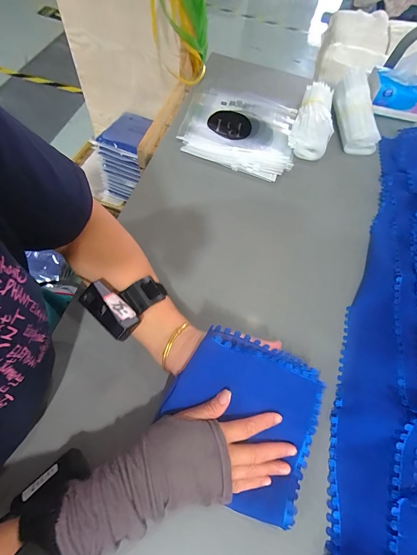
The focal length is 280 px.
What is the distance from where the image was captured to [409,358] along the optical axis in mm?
374

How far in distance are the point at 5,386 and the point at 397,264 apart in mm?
559

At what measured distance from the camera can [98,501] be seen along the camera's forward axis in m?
0.240

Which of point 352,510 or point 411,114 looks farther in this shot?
point 411,114

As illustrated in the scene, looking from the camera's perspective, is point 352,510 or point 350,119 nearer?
point 352,510

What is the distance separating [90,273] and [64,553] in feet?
0.850

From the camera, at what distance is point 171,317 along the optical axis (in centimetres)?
34.4

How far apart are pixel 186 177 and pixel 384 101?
0.536 meters

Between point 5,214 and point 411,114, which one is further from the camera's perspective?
point 411,114

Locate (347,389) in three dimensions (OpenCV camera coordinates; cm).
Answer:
(19.7, 15.9, 38.5)

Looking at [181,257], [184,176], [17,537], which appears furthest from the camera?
[184,176]

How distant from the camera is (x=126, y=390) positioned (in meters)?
0.366

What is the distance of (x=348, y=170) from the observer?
609 mm

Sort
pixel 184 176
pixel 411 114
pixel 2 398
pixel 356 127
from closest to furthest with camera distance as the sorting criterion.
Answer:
pixel 2 398 → pixel 184 176 → pixel 356 127 → pixel 411 114

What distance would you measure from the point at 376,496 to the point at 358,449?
0.048 m

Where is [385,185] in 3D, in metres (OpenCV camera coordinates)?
(0.374, -0.193, 0.595)

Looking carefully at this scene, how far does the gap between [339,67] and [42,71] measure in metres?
1.776

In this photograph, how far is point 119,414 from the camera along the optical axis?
353mm

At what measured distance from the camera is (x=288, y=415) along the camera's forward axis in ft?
1.092

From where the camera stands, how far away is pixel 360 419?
355 mm

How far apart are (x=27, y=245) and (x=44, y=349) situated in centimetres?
11.2

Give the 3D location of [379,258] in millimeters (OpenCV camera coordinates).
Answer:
(301, -33, 489)

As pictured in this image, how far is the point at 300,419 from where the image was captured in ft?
1.096
